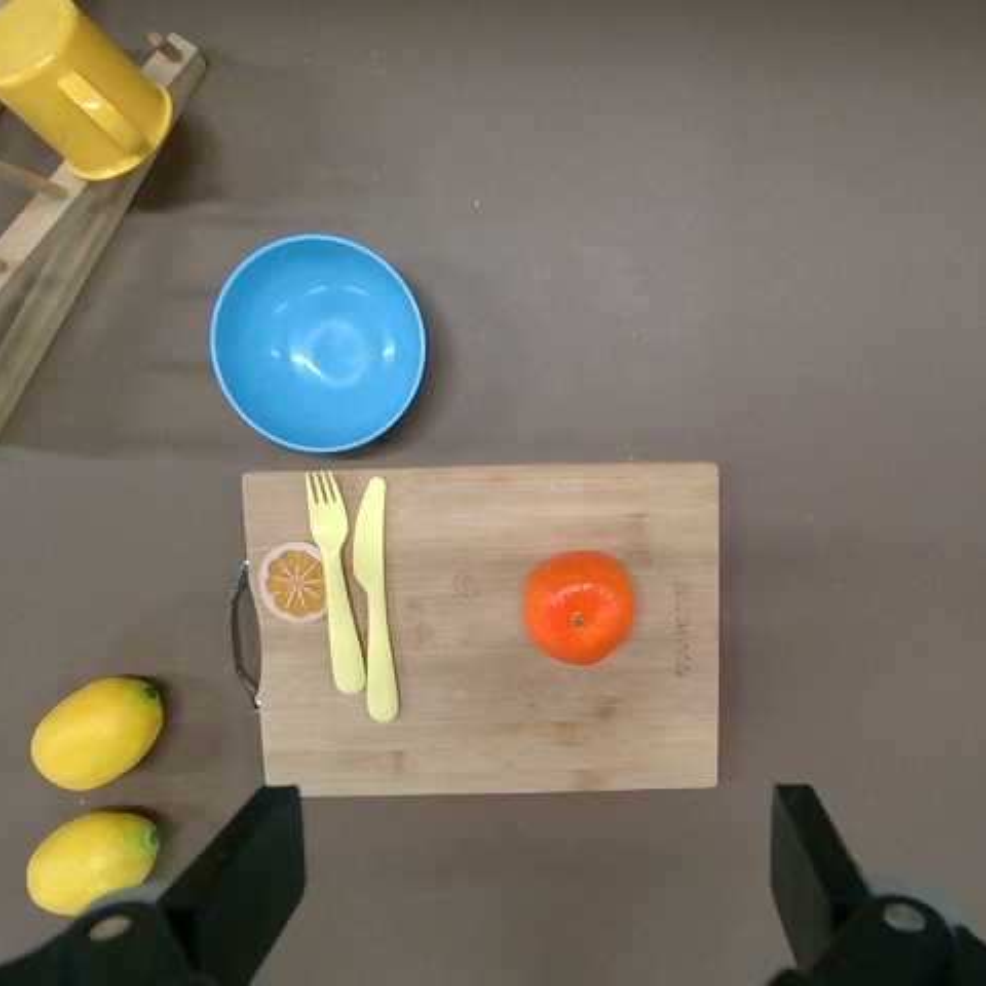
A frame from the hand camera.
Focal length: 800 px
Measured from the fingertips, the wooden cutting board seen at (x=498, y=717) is 16.5 in away.
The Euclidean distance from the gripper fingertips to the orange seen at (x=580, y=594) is 13.2 in.
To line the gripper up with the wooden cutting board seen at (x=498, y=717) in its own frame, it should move 2.2 in left and 5.0 in down.
